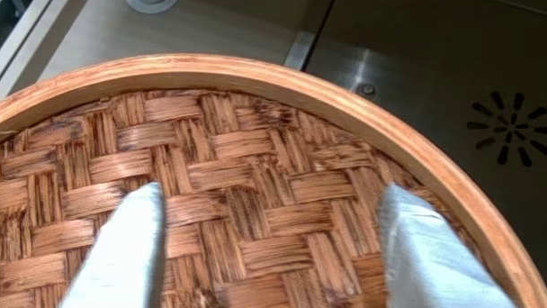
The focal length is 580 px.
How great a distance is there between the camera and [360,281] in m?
0.21

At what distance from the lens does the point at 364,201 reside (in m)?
0.23

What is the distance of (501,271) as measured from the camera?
21.5 cm

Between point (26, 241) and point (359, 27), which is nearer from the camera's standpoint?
point (26, 241)

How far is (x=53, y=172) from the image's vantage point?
234 mm

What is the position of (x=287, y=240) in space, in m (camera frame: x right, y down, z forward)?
(0.005, 0.033, 0.218)

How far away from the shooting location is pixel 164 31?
1.858ft

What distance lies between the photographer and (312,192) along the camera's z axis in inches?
9.16

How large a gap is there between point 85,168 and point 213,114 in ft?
0.20

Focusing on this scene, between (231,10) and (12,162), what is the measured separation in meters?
0.37

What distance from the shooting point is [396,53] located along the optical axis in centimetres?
59.8

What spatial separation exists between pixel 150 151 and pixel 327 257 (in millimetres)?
85

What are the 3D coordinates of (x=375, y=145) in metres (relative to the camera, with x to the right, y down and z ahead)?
(0.042, -0.003, 0.250)

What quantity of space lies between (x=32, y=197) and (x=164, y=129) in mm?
62

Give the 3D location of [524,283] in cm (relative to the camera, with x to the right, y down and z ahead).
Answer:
(8.9, 4.7, 21.2)

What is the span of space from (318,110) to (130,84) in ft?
0.27

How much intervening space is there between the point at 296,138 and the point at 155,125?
6.1 cm

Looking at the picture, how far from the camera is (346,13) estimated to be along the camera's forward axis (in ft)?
2.03

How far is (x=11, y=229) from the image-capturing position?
0.22m

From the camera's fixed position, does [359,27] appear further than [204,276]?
Yes
